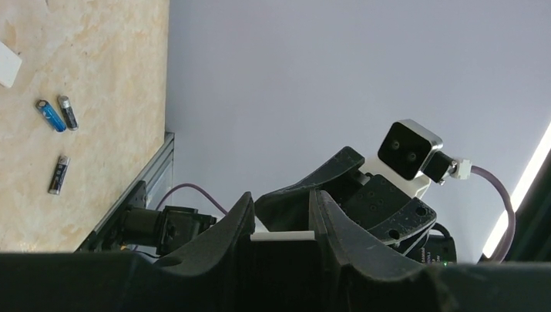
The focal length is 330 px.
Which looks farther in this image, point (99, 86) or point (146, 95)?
point (146, 95)

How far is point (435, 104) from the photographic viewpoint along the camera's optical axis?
0.794 meters

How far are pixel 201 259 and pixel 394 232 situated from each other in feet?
0.623

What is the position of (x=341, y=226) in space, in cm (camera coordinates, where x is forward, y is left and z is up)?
(10.1, -2.0, -2.2)

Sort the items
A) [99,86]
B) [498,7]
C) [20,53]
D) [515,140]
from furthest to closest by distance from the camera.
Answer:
1. [515,140]
2. [498,7]
3. [99,86]
4. [20,53]

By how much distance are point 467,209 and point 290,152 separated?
0.530 meters

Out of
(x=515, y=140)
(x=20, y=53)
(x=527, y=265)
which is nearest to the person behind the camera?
(x=527, y=265)

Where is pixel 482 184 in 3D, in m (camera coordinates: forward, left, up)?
(0.884, -0.566, -0.078)

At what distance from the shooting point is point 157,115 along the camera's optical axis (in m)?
0.698

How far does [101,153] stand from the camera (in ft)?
1.557

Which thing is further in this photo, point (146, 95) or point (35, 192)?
point (146, 95)

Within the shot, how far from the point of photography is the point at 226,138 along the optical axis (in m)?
0.842

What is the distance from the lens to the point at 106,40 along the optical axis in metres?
0.436

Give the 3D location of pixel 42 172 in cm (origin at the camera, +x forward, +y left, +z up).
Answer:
(35.0, 24.1, -1.7)

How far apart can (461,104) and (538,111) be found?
200mm

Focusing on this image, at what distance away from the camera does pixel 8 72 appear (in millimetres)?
277

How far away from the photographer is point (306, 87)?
78.4 cm

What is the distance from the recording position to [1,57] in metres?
0.269

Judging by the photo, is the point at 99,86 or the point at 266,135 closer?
the point at 99,86

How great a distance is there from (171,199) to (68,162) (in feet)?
1.815

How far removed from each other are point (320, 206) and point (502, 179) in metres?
0.966

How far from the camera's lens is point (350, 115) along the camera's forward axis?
81.2 centimetres

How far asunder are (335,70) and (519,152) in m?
0.543
